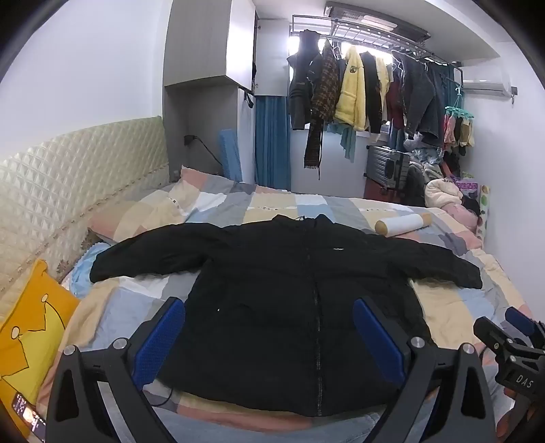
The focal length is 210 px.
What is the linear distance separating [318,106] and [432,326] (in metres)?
1.356

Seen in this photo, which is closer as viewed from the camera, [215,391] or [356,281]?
[215,391]

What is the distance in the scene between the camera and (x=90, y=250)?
23.63 inches

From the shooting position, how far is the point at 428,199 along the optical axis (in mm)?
1611

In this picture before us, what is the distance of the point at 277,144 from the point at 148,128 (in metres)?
1.547

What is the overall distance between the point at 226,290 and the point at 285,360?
0.223 metres

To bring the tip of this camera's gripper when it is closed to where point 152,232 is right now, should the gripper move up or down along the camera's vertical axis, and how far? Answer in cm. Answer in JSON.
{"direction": "up", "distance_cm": 5.3}

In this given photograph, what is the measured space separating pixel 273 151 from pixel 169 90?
1384 mm

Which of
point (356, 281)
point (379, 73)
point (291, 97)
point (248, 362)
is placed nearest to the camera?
point (248, 362)

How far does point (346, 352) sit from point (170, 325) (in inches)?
13.03

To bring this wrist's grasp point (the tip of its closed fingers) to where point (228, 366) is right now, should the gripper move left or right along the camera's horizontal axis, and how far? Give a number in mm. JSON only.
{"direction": "left", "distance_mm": 70}

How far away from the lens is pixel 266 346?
1.114ft

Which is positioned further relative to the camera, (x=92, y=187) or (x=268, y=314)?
(x=92, y=187)

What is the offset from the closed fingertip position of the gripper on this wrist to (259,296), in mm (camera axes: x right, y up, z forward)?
(-22, -92, 318)

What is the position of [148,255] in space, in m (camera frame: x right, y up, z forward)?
(-0.359, -0.050, 0.546)

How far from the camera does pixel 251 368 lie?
0.301 metres

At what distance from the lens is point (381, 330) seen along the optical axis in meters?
0.078

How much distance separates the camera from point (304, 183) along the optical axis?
2.570 m

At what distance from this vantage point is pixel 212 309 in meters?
0.425

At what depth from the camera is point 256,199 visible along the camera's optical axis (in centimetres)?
107.1

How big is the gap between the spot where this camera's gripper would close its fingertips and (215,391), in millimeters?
268

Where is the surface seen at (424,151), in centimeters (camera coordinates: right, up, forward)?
(168.8, 94.7, 168.4)

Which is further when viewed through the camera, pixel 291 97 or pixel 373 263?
pixel 291 97

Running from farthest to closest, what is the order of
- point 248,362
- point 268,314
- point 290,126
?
point 290,126 → point 268,314 → point 248,362

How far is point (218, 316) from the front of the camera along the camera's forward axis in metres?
0.409

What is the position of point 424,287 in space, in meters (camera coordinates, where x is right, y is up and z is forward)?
(0.483, -0.152, 0.512)

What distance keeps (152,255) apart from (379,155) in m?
2.293
